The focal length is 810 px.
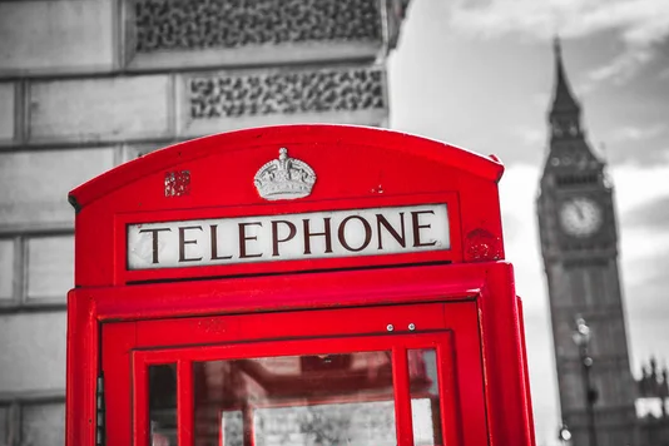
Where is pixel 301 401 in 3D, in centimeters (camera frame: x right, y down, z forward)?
(-9, 50, 227)

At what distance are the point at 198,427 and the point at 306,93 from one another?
6.95ft

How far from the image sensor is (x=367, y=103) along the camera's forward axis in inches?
150

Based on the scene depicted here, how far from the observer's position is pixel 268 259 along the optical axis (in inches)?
82.1

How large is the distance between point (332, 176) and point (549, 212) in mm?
67170

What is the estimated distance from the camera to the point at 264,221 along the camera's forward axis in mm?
2119

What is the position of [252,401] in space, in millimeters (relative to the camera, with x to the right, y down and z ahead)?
(-227, 495, 2242)

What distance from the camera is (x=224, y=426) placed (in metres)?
2.20

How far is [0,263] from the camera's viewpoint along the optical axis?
3.72 m

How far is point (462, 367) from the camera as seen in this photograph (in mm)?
2024

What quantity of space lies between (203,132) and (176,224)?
5.76 feet

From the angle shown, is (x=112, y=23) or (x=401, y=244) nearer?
(x=401, y=244)

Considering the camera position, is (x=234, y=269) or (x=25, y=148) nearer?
(x=234, y=269)

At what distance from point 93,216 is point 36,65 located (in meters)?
2.06

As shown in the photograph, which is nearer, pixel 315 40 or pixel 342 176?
pixel 342 176

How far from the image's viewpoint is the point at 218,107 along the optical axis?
3.84m

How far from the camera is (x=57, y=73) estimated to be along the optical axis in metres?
3.90

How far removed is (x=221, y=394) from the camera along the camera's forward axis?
2132 millimetres

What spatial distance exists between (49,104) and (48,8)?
1.62 feet

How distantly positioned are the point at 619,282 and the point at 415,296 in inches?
2652

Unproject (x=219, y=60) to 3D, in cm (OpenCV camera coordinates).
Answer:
(-55, -78, 391)
